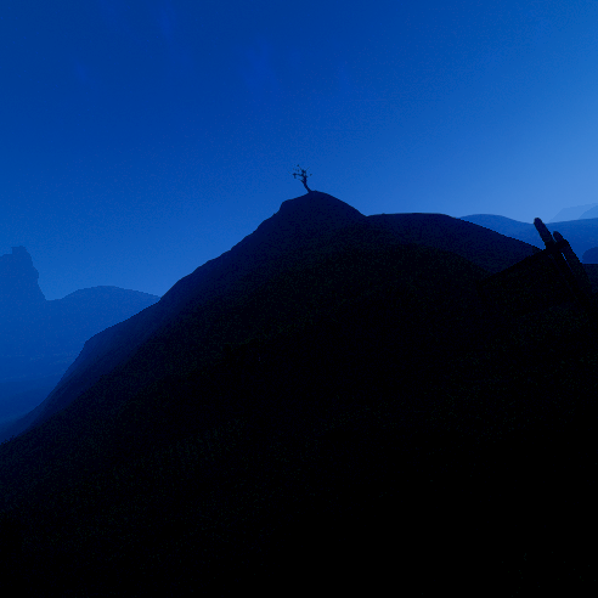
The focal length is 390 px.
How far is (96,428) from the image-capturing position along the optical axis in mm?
22124

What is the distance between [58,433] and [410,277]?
2331 cm

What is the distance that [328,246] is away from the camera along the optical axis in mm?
27915

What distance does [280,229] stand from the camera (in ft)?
143

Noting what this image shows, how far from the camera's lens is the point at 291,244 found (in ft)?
123

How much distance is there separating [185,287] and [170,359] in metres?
28.0

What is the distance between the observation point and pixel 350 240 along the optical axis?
90.5 ft

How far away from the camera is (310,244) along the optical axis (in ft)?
99.5

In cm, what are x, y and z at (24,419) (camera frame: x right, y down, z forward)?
(-4251, 1849, 6267)

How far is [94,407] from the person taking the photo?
27.4 metres

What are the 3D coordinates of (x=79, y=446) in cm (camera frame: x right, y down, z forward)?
(-1093, 727, 2022)

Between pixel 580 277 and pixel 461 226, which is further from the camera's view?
pixel 461 226

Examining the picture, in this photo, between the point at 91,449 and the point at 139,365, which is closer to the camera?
the point at 91,449

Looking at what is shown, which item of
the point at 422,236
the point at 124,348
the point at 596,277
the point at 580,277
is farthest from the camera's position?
the point at 124,348

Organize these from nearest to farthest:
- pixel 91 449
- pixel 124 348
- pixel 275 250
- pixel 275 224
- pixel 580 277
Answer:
pixel 580 277
pixel 91 449
pixel 275 250
pixel 275 224
pixel 124 348

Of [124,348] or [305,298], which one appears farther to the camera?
[124,348]

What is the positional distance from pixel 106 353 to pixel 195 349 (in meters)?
38.0

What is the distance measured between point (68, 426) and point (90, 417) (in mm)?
3039

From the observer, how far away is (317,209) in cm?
4157

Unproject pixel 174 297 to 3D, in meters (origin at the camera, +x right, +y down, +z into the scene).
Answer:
(-17.27, -0.41, 54.26)

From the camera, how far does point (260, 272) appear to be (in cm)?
3125

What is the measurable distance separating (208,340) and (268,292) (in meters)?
4.60

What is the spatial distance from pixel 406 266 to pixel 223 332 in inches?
426
